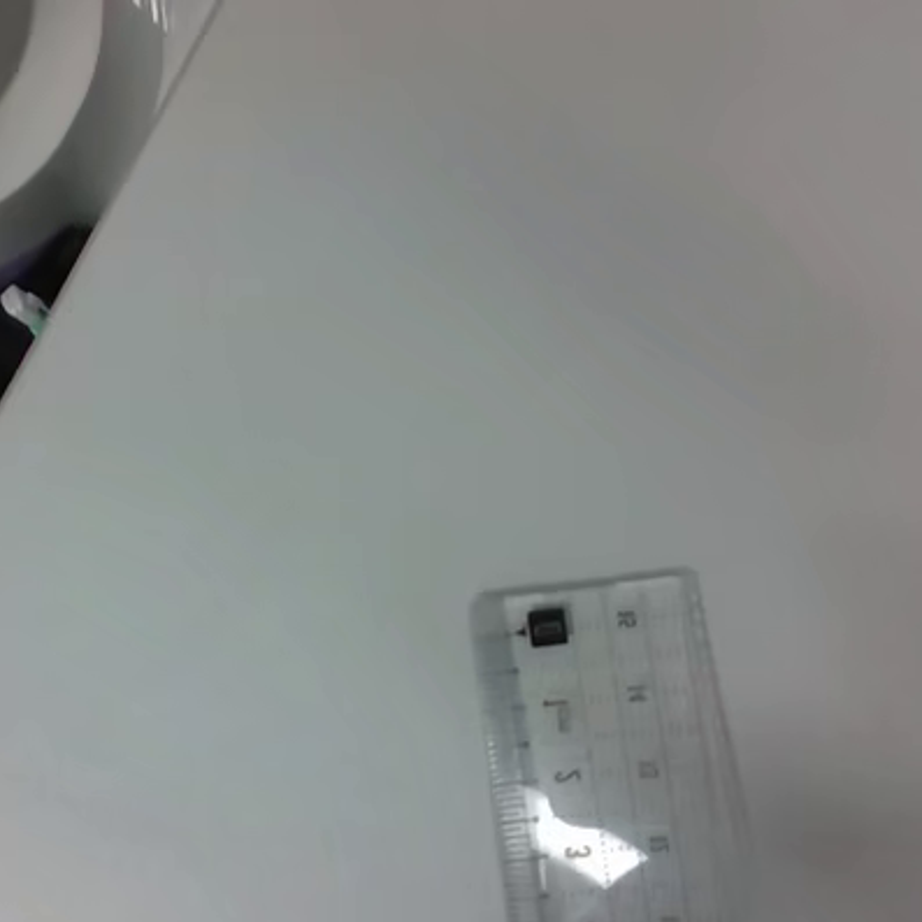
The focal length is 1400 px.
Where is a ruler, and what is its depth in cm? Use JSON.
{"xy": [611, 765], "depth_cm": 19.0}
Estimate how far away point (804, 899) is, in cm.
18.7
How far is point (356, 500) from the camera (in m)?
0.196
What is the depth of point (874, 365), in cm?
18.6
